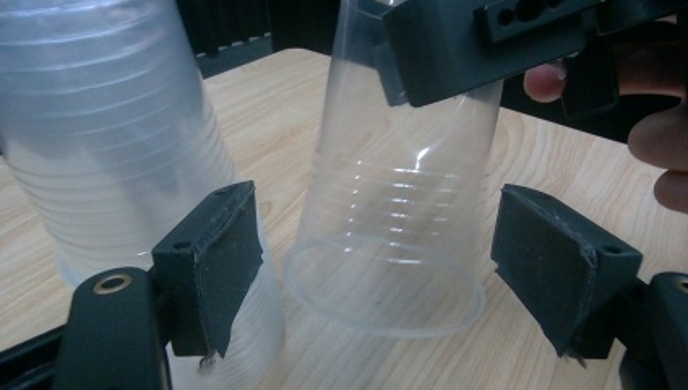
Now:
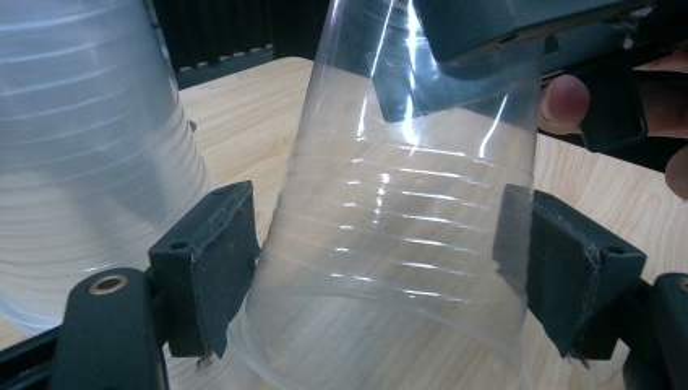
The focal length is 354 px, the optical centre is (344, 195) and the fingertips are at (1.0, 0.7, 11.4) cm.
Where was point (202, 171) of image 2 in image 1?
[228, 159]
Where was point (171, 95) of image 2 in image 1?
[201, 89]
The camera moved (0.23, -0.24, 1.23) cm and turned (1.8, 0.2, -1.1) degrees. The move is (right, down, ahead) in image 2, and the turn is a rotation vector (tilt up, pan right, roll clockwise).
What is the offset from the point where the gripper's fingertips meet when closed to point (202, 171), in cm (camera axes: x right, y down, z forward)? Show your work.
In image 1: (228, 159)
Lens distortion: small
With the camera's turn undone = (228, 159) rotated by (-1.8, -0.2, 1.1) degrees = (228, 168)
Disparity in x = 228 - 202 = 26 px
Pixels from centre = 228 - 344 = -116 px
Depth = (focal length * move right - pixels from centre * move ahead) / disparity = (354 * 0.23 - (-116) * 1.23) / 26 = (81.42 - (-142.68)) / 26 = 224.1 / 26 = 8.6 cm
Right of the camera = (x - centre x) * depth / focal length = (202 - 344) * 8.6 / 354 = -3.4 cm
Down from the camera = (y - centre y) * depth / focal length = (171 - 195) * 8.6 / 354 = -0.6 cm
Offset = (right, down, depth) - fingertips = (-3.4, -0.6, 8.6) - (1.0, 0.7, 11.4) = (-4.4, -1.3, -2.8) cm
Between the fingers? no
